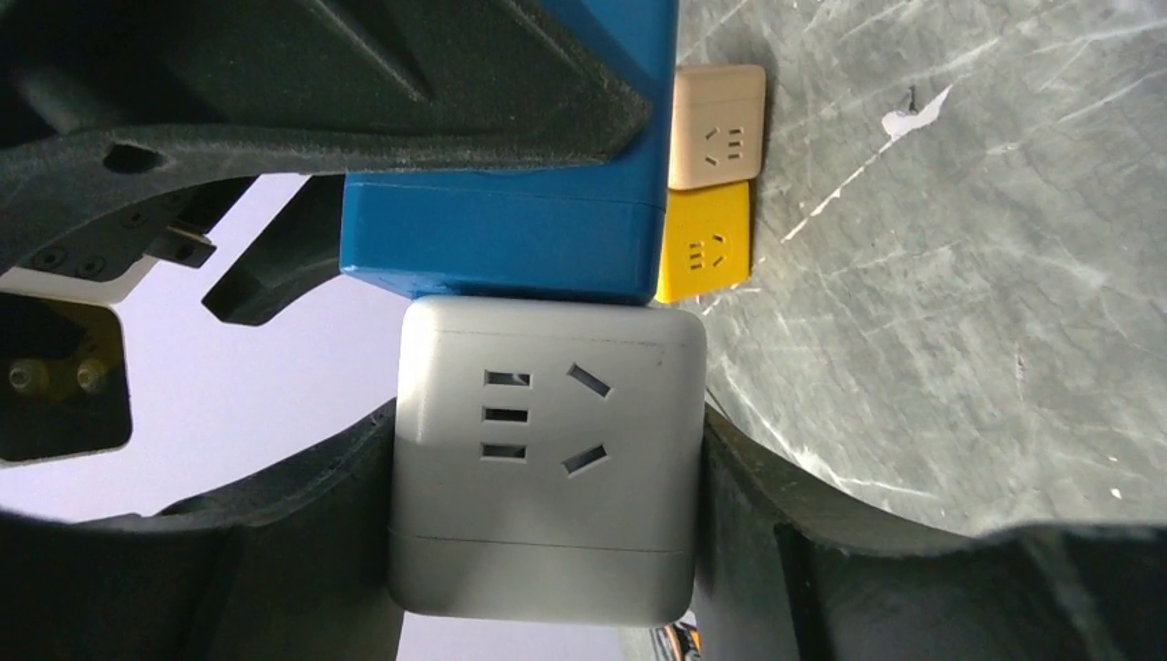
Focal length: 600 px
Operator: How far away from the viewer does the blue cube near (x=541, y=233) sit? Answer in mm.
Robot: 105 millimetres
Operator: Estimate the white plug block near (x=552, y=389)'s real width, not how big it looks in the image. Answer in mm.
Robot: 54 millimetres
Operator: Find the real distance, not the image one, between the white plug block near (x=552, y=389) and the yellow cube near (x=706, y=212). Answer in mm.
Robot: 243 millimetres
Operator: Who is nearer to the camera, the white plug block near (x=552, y=389) or the yellow cube near (x=706, y=212)?
Robot: The white plug block
